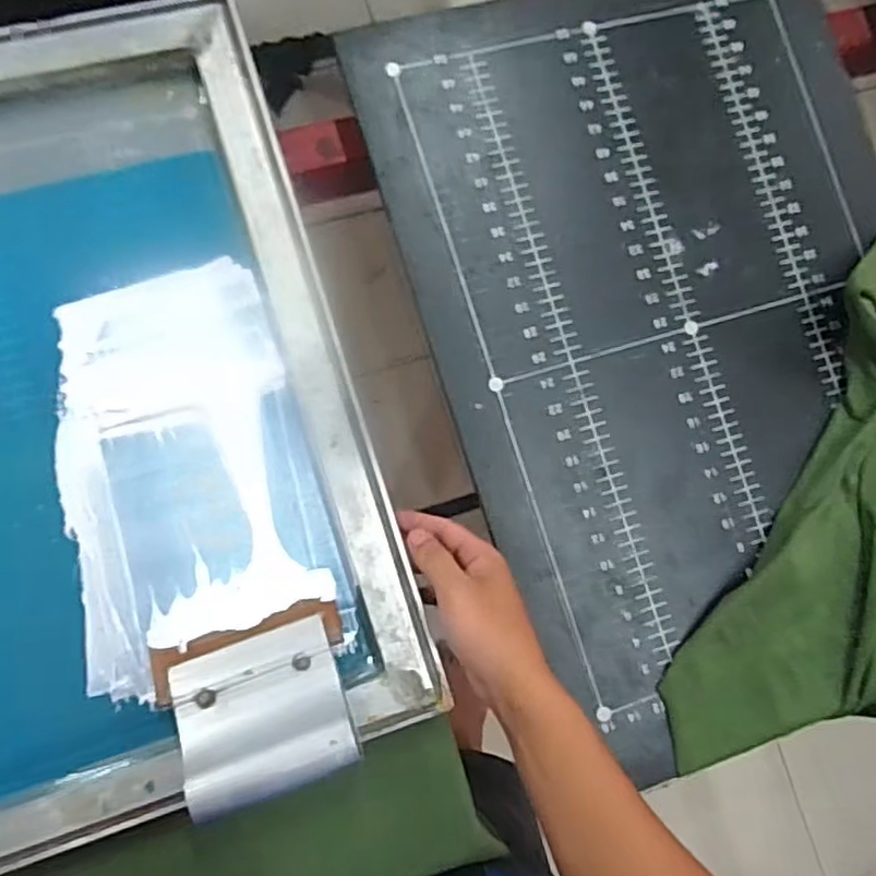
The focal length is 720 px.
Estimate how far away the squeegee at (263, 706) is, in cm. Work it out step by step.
Opposite edges: (178, 745), (342, 686)
True span ~ 11.1 cm
Span in the image = sqrt((342 - 178)**2 + (745 - 686)**2) = 174 px
Depth = focal length * true span / span in the image = 720 * 11.1 / 174 = 45.9 cm
